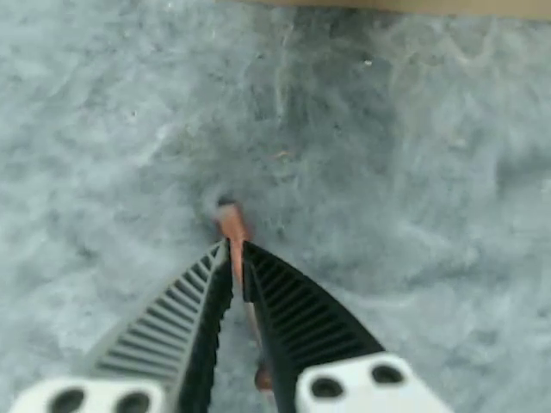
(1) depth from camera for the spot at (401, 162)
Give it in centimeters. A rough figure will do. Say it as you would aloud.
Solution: Fourteen centimetres
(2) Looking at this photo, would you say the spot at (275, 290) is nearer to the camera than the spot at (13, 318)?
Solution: Yes
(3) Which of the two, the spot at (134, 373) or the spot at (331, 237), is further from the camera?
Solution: The spot at (331, 237)
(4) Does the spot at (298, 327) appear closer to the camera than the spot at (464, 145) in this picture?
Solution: Yes
